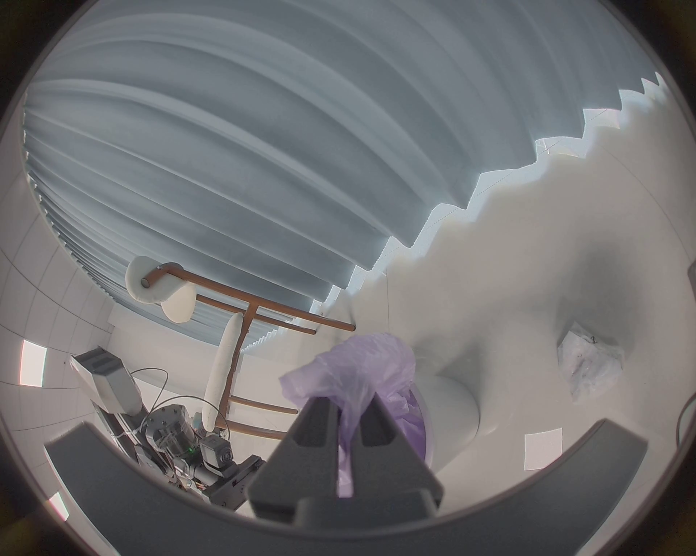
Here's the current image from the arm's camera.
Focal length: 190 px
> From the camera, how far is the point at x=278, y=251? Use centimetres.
Looks like 69.1 centimetres.
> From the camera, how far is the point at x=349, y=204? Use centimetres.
Looks like 48.8 centimetres.
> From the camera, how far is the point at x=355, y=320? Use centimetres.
Looks like 74.8 centimetres.
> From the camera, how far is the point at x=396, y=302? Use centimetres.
Looks like 60.4 centimetres.
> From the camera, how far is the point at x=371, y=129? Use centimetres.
Looks like 38.0 centimetres.
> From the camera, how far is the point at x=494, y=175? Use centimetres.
Looks like 41.1 centimetres.
